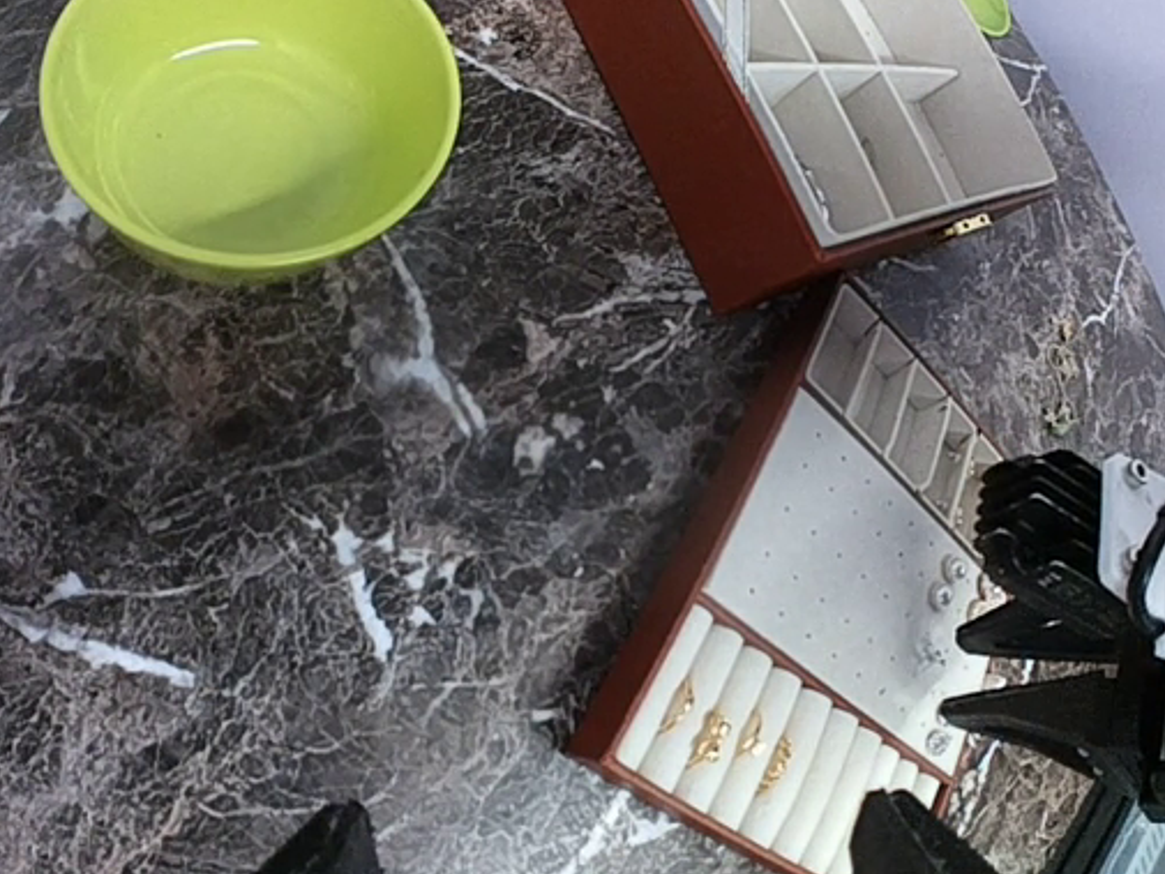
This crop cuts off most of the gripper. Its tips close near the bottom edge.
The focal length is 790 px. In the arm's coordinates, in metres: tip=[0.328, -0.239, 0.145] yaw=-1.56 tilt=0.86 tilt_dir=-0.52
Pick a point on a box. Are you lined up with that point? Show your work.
Box: at (829, 121)
Where the gripper would land if lowered straight down: (374, 739)
Gap right in the image ≈ 0.167 m
Gap up in the image ≈ 0.240 m
Image right, in the arm's axes = (cos(yaw), sin(yaw)) = (cos(-1.56), sin(-1.56)) = (0.011, -1.000)
Image up, in the arm's axes = (-sin(yaw), cos(yaw)) = (1.000, 0.011)
Move = gap right × image right + gap up × image up = 0.167 × (0.011, -1.000) + 0.240 × (1.000, 0.011) = (0.242, -0.164) m
Goal = tip + move = (0.328, -0.239) + (0.242, -0.164) = (0.570, -0.403) m
Distance to move = √(0.242² + (-0.164)²) = 0.292 m
Lined up (within 0.02 m)? 0.292 ≥ 0.02, so no
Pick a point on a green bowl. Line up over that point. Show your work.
Green bowl: at (254, 91)
Where the gripper would land if lowered straight down: (374, 739)
Gap right in the image ≈ -0.058 m
Gap up in the image ≈ 0.185 m
Image right, in the arm's axes = (cos(yaw), sin(yaw)) = (cos(-1.56), sin(-1.56)) = (0.011, -1.000)
Image up, in the arm's axes = (-sin(yaw), cos(yaw)) = (1.000, 0.011)
Move = gap right × image right + gap up × image up = -0.058 × (0.011, -1.000) + 0.185 × (1.000, 0.011) = (0.184, 0.060) m
Goal = tip + move = (0.328, -0.239) + (0.184, 0.060) = (0.512, -0.179) m
Distance to move = √(0.184² + 0.060²) = 0.194 m
Already lined up (within 0.02 m)? 0.194 ≥ 0.02, so no
